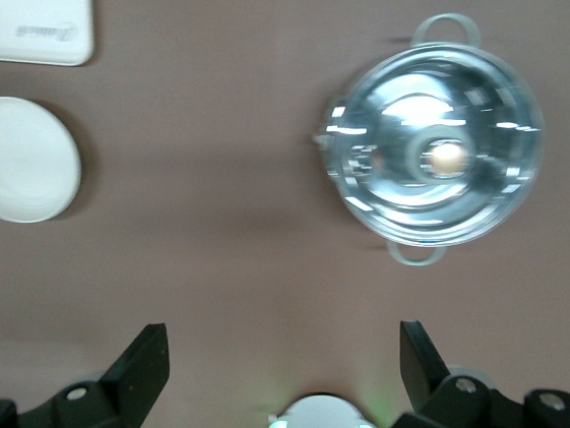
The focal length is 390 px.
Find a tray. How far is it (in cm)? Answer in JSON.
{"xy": [34, 1], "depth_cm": 57.0}
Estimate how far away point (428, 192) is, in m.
0.553
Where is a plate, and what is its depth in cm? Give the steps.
Location: (24, 159)
Edge pixels: (32, 102), (32, 222)
Span in the image = 222 - 102 = 120 px
Real span ≈ 19.2 cm
Distance from the camera = focal length * real span / span in the image = 390 * 19.2 / 120 = 62.4 cm
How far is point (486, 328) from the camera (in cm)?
64.9
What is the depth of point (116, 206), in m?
0.639
